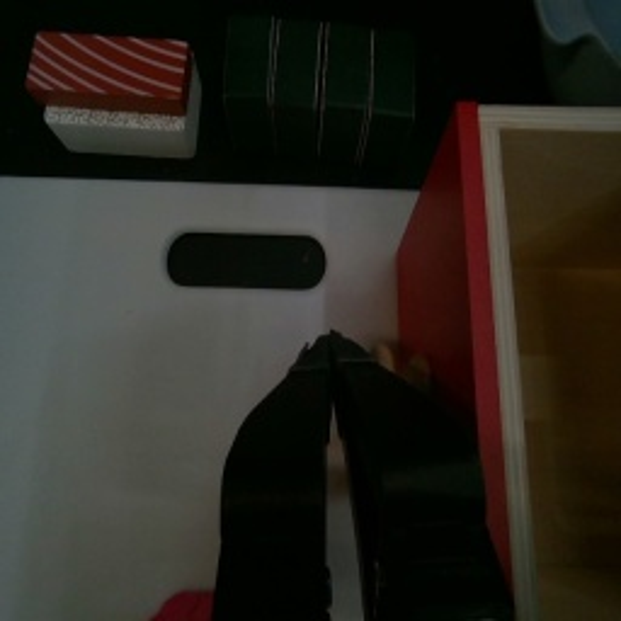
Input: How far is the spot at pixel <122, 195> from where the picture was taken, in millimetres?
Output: Maybe 197mm.
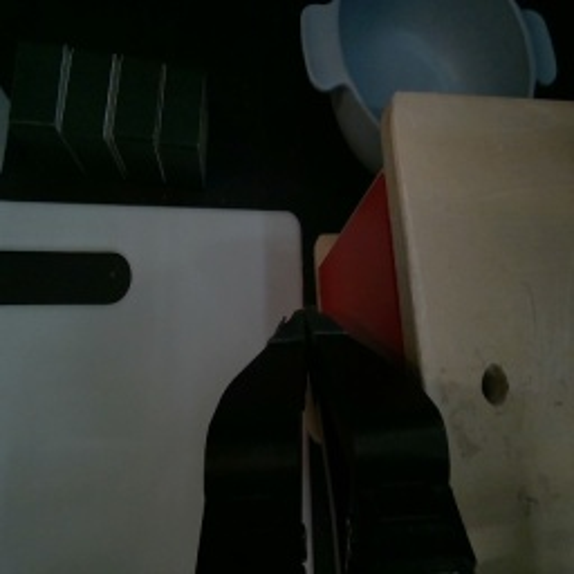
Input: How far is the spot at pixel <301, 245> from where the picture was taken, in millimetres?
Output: Maybe 208mm.
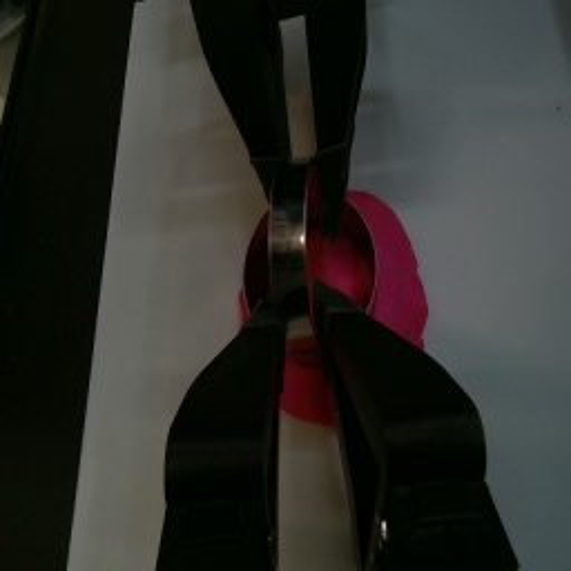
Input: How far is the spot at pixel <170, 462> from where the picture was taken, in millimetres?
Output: Maybe 71mm.
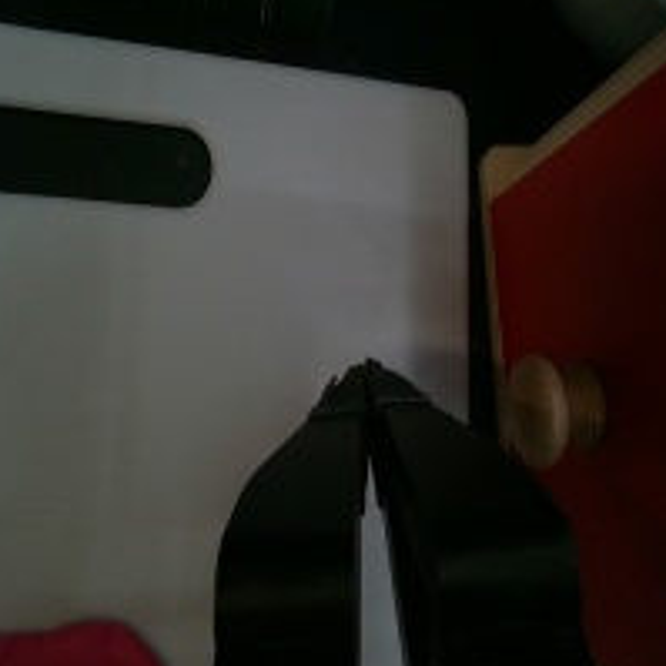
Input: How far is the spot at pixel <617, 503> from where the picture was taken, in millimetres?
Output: Maybe 139mm.
